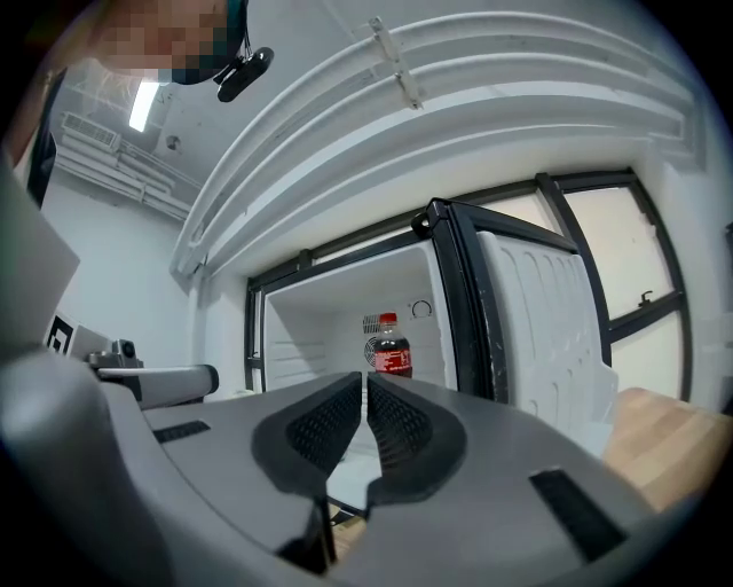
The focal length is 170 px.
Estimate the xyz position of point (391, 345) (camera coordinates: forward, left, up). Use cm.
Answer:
(26.2, -3.7, -8.7)

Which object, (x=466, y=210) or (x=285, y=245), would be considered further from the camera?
(x=285, y=245)

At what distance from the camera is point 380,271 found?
0.277 meters

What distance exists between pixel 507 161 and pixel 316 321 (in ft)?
3.643

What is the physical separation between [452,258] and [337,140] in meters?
0.908

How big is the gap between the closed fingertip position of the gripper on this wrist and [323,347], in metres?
0.422

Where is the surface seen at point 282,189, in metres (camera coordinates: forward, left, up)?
(0.968, 0.556, 0.656)

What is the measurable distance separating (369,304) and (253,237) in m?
1.462

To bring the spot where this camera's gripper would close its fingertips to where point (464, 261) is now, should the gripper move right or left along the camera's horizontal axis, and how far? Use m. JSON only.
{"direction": "right", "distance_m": 0.097}

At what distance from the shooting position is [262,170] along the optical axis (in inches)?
30.38

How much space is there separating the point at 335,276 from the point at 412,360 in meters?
0.264

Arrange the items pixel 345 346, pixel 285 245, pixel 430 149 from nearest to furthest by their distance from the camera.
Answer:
pixel 345 346 < pixel 430 149 < pixel 285 245

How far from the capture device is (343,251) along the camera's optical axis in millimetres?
1234

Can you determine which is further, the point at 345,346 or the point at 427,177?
the point at 427,177

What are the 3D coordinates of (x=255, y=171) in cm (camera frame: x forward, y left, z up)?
(78.1, 64.7, 69.0)

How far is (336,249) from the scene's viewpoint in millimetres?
1246

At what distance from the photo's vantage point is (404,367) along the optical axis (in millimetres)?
252

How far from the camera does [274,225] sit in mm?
1203

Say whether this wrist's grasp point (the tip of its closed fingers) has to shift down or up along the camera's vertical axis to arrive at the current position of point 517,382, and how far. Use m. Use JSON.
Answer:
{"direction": "down", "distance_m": 0.032}

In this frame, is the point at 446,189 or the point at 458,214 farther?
the point at 446,189

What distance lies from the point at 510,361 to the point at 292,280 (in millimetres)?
363

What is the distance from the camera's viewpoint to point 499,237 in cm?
17.1

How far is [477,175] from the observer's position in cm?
70.6

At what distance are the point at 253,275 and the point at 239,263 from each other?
29.4 centimetres

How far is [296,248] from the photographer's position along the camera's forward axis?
1.272 metres

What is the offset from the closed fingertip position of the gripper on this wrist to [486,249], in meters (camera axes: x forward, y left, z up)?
(0.045, -0.126, 0.094)

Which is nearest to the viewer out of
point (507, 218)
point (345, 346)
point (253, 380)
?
point (507, 218)
